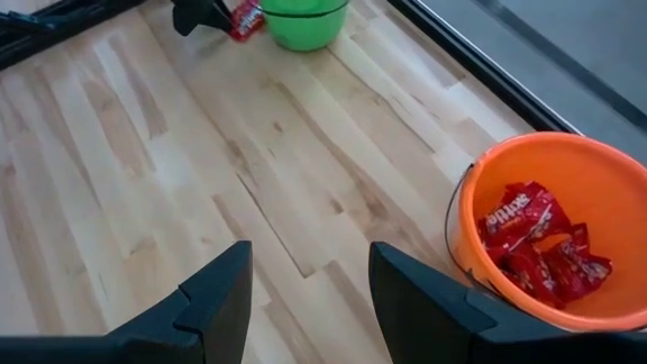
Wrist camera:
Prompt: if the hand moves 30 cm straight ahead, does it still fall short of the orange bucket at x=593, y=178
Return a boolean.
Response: False

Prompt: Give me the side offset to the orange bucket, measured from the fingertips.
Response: 26.9 cm to the right.

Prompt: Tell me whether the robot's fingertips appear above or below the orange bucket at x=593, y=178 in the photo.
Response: Below.

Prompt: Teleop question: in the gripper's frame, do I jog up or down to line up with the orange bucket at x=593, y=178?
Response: Down.

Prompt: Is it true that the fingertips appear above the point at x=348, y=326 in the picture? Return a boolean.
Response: True.

